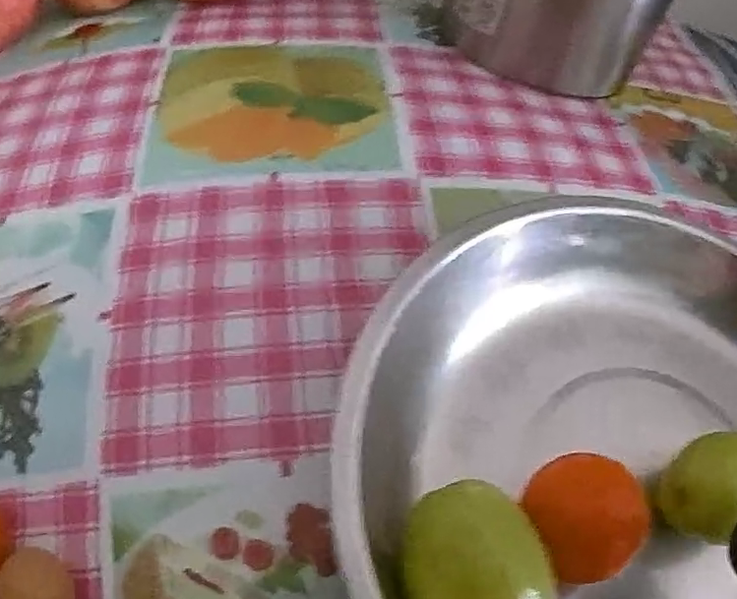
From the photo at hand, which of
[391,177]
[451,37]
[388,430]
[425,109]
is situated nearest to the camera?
[388,430]

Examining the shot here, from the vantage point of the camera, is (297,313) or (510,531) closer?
(510,531)

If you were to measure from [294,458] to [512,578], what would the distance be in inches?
3.16

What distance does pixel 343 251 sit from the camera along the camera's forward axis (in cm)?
23.6

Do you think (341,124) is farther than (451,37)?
No

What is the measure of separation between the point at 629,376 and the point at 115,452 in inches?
7.41

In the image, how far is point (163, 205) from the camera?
0.244 m

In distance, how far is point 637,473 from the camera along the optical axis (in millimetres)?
194

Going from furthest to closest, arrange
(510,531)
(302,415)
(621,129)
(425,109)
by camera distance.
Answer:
(621,129)
(425,109)
(302,415)
(510,531)

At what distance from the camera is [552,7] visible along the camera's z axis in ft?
0.954

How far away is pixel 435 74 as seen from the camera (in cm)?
31.9

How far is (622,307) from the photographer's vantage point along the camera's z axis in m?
0.232

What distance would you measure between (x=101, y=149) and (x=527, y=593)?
10.07 inches

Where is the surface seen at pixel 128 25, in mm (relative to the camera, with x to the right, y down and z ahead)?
(-153, -184, 338)

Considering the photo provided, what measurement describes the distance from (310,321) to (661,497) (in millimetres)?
136

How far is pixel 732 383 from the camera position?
22.0cm

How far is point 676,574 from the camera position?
6.76 inches

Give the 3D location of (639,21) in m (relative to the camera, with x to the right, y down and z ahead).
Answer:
(0.140, -0.169, 0.294)

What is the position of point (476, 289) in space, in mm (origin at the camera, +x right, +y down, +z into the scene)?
(37, -4, 210)

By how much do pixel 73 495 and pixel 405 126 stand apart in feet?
0.696

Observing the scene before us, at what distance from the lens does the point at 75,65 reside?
0.306 metres

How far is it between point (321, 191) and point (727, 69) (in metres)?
0.367
